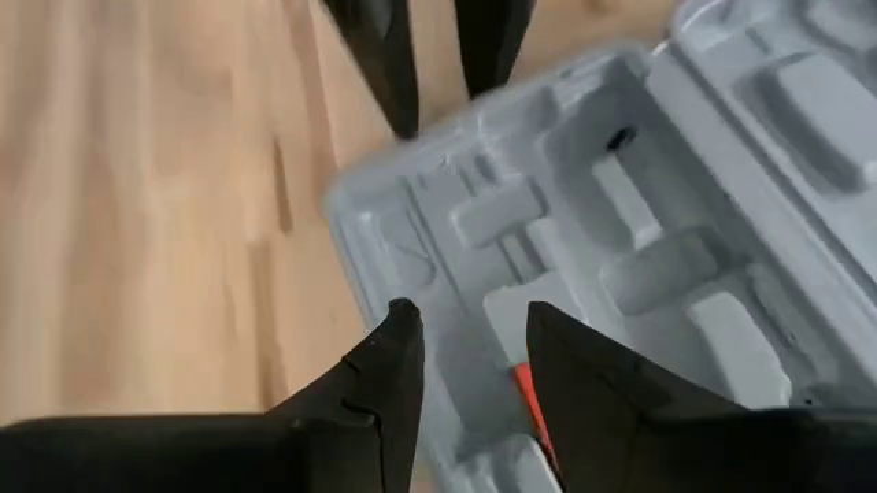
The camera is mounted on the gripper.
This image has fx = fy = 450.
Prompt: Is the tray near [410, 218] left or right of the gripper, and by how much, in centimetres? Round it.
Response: 2 centimetres to the left.

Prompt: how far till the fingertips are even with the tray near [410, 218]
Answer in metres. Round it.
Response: 0.07 metres.

